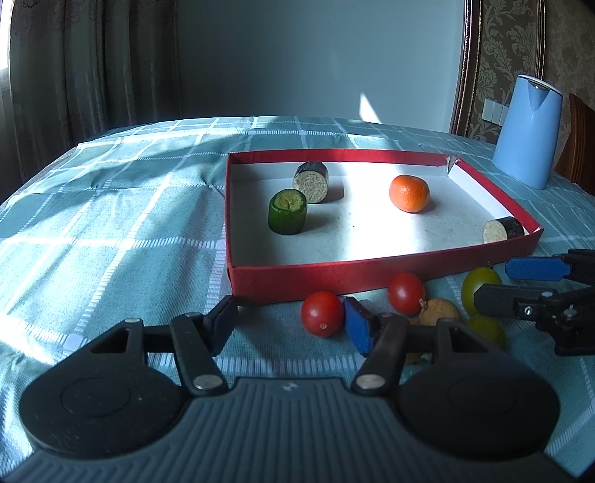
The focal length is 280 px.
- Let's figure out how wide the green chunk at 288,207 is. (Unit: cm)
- 3.0 centimetres
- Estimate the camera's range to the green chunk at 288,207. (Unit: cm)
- 21.5 centimetres
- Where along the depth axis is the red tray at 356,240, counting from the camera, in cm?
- 22.7 centimetres
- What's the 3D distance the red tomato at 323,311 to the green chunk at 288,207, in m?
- 0.097 metres
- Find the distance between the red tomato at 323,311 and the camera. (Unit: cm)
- 14.4 centimetres
